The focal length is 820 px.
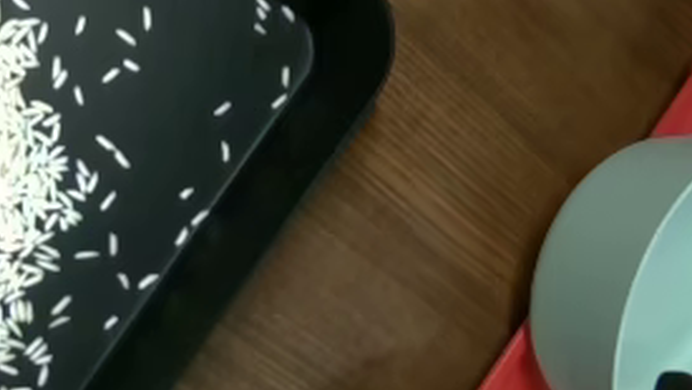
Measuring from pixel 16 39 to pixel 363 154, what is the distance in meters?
0.116

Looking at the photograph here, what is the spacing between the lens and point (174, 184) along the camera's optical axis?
248 millimetres

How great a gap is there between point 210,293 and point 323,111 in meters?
0.062

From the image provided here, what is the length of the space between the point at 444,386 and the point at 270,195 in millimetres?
101

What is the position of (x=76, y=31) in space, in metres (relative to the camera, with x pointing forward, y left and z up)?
(0.232, 0.080, 0.048)

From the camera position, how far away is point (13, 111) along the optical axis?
0.747 feet

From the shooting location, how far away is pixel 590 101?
30.2 centimetres

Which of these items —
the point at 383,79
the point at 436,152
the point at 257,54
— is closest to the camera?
the point at 383,79

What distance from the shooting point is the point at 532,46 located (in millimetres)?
292

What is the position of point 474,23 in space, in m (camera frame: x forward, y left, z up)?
(0.283, -0.044, 0.059)

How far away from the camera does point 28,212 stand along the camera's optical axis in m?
0.233

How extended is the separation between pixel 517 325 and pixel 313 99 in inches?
4.40

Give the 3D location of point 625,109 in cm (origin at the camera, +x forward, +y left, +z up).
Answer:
(30.7, -10.0, 3.2)

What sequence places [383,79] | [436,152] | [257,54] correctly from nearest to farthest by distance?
[383,79], [257,54], [436,152]

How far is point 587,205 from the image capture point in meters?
0.268

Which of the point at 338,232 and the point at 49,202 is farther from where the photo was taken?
the point at 338,232

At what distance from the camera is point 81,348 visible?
243mm

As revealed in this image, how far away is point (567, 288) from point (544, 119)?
0.064m

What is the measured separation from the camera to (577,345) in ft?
0.842

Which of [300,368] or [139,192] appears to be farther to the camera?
[300,368]

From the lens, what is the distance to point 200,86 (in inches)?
9.76

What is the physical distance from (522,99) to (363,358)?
0.105 metres

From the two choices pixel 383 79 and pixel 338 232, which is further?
pixel 338 232
